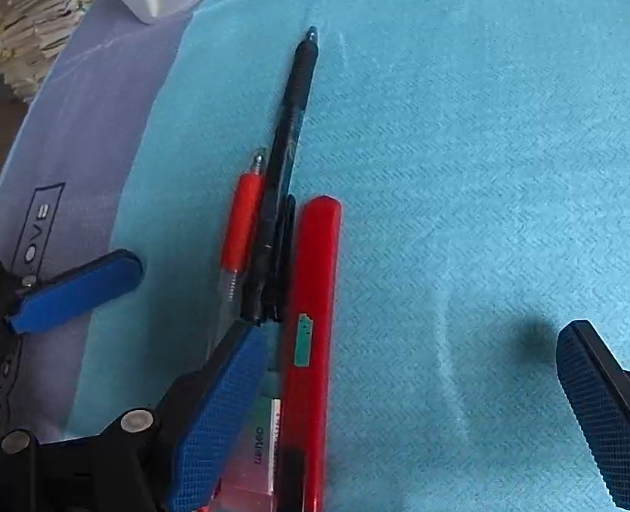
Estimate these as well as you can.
Depth estimate for the spot at (84,249), please. about 22.0cm
Can you tell how far the spot at (412,49) is from the camera? about 17.1cm
What's the length of the vector from the spot at (169,207) to the spot at (412,49)? about 12.4cm
Depth to the spot at (56,202), please. about 24.9cm
hey which is further back, the spot at (511,378) or the spot at (319,229) the spot at (319,229)
